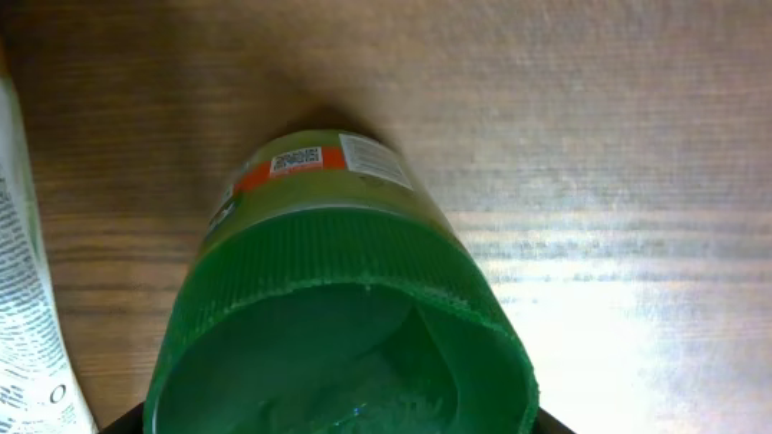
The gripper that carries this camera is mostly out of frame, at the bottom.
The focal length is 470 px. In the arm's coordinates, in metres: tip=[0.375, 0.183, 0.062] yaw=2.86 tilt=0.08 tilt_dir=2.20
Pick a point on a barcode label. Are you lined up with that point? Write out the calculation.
Barcode label: at (306, 158)
Going straight down, the gripper lands at: (327, 428)
Error right in the image ≈ -0.003 m
Error up in the image ≈ 0.045 m
Image right, in the arm's axes = (cos(yaw), sin(yaw)) = (cos(2.86), sin(2.86)) = (-0.961, 0.278)
Image up, in the arm's axes = (-sin(yaw), cos(yaw)) = (-0.278, -0.961)
Move = error right × image right + error up × image up = -0.003 × (-0.961, 0.278) + 0.045 × (-0.278, -0.961) = (-0.010, -0.044) m
New position = tip + move = (0.375, 0.183) + (-0.010, -0.044) = (0.365, 0.139) m
Length of the move = √((-0.010)² + (-0.044)²) = 0.045 m
Lined up (within 0.02 m)? 0.045 ≥ 0.02, so no
